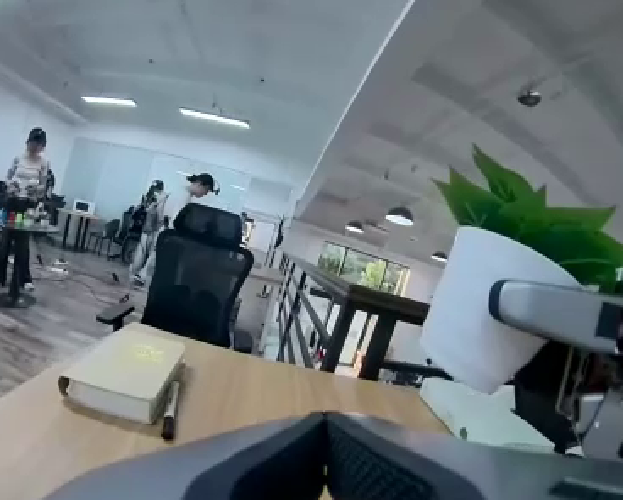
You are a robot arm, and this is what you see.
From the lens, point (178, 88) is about 14.0 feet away.
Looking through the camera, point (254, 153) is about 16.6 feet away.
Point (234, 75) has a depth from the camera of 12.5 feet.
